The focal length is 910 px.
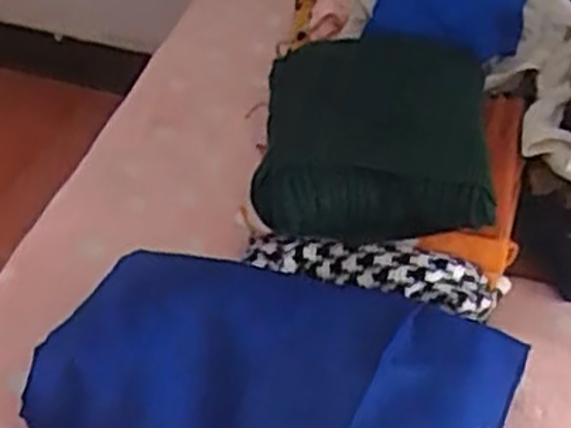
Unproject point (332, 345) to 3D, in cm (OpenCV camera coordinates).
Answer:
(3.5, 9.8, 67.2)

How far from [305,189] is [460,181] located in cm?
11.9

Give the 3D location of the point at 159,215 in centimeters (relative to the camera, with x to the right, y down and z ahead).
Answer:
(-12.9, 0.2, 93.6)

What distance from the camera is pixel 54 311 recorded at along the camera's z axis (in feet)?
2.78

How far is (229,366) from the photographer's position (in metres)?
0.67

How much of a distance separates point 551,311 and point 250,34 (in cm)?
59.1

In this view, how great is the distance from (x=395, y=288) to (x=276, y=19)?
1.825 feet

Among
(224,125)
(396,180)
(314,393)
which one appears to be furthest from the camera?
(224,125)

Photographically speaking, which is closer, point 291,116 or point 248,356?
point 248,356

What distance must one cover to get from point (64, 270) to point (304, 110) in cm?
28.9

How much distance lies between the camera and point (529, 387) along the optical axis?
0.72 m

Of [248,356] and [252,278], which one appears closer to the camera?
[248,356]

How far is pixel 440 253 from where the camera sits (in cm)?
74.5

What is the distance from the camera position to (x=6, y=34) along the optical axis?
6.366ft

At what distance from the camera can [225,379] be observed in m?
0.66

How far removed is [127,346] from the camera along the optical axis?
27.11 inches

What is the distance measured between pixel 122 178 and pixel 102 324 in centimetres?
32.2

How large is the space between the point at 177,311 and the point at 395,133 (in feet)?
0.72

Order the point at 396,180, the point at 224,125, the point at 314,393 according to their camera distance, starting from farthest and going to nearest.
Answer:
the point at 224,125 → the point at 396,180 → the point at 314,393

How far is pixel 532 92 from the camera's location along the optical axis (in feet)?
2.79

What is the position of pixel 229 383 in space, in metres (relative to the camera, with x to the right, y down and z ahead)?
(-0.041, 0.124, 0.662)

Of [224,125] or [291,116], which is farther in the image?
[224,125]

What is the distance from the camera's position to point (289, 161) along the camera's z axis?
727mm
